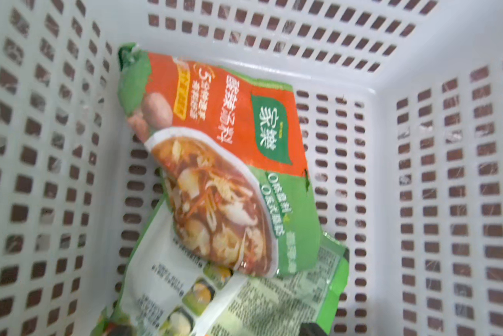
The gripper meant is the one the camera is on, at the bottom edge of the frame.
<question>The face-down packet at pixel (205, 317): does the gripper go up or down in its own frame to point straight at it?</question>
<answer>Move the gripper down.</answer>
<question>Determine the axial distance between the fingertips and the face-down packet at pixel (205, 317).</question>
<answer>3.4 cm ahead.</answer>
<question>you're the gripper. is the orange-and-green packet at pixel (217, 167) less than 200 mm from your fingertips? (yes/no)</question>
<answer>yes</answer>
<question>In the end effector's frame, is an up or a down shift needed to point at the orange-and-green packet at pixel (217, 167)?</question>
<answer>You'd move up.</answer>
